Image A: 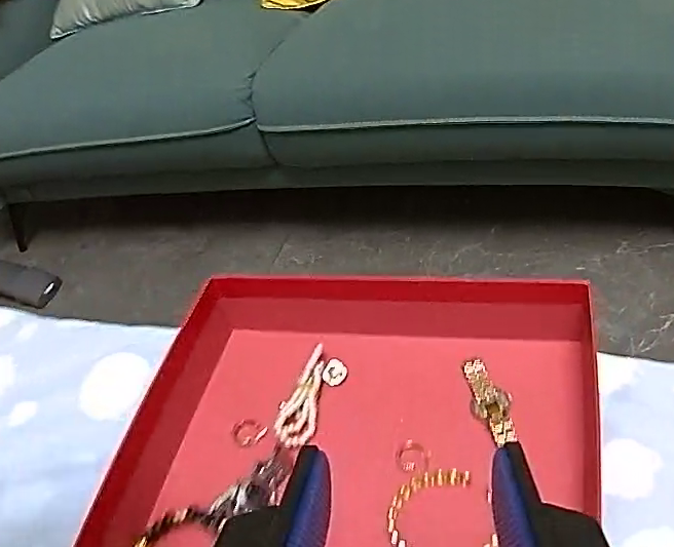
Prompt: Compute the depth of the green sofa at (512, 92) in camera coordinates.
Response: 76.2 centimeters

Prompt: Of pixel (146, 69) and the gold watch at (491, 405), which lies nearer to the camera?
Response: The gold watch at (491, 405)

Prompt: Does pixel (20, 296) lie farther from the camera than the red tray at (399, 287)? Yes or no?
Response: Yes

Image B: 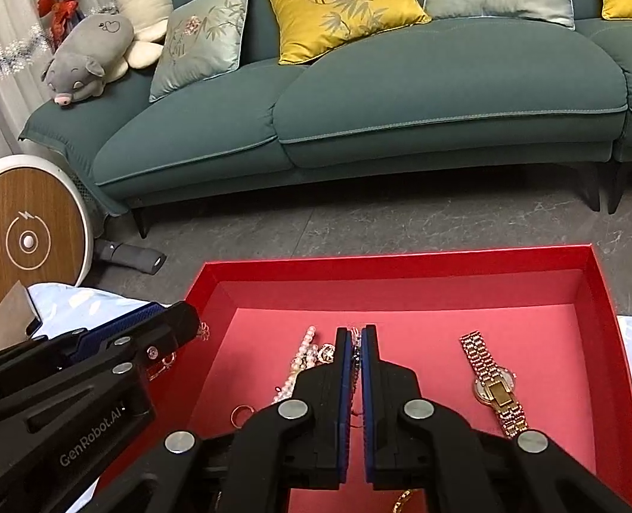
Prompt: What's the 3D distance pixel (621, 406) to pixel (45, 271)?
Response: 125.3 centimeters

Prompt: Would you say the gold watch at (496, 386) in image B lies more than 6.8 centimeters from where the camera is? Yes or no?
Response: Yes

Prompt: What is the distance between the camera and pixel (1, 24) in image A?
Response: 120.4 centimeters

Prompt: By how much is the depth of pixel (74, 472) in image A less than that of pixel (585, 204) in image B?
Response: 32.9 centimeters

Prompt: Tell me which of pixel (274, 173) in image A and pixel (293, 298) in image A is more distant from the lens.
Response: Pixel (274, 173) in image A

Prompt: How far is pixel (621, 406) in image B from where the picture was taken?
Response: 10.0 centimeters

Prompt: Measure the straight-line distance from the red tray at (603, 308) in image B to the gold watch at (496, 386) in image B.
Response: 6.6 centimeters

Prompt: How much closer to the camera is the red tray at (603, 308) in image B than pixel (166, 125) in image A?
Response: 80.7 centimeters

